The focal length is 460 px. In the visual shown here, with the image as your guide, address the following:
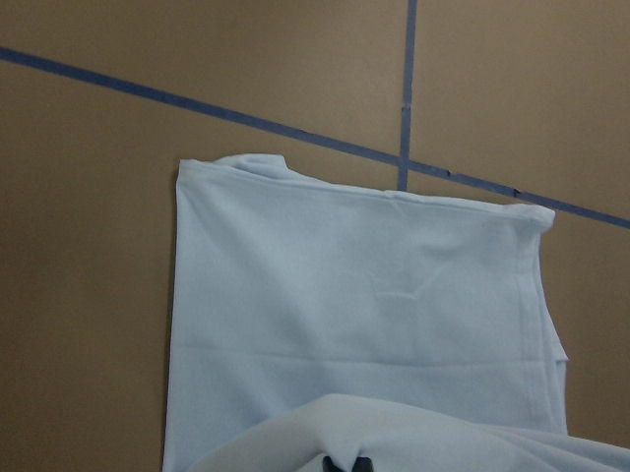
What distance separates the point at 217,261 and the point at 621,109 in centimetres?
51.9

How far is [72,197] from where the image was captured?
338mm

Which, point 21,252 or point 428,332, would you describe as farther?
point 428,332

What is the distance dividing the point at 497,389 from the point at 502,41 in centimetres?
37.6

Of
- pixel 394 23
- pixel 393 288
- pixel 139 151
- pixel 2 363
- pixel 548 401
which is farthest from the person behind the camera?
pixel 394 23

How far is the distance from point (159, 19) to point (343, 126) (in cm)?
18.2

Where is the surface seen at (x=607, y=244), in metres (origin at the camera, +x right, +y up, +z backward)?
(0.319, -0.006, -0.498)

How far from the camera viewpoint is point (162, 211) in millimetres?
356

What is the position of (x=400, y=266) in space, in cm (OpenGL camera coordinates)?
(7.6, -2.5, -41.2)

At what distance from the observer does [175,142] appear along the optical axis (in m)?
0.370

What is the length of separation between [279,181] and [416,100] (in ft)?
0.570

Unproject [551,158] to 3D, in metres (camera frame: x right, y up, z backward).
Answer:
(0.258, 0.087, -0.499)

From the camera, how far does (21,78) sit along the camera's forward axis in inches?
13.56

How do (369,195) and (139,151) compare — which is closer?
(139,151)

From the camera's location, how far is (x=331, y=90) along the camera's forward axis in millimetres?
429

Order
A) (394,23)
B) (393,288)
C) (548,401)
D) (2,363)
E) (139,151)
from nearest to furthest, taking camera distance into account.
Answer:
(2,363) < (139,151) < (393,288) < (548,401) < (394,23)

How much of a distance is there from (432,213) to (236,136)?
19.5 cm

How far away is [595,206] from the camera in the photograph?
504 millimetres

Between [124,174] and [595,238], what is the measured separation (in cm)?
47.4

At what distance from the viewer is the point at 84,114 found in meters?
0.354

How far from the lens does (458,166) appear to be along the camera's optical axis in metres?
0.456

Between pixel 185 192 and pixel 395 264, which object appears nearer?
pixel 185 192

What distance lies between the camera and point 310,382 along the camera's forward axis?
1.197ft
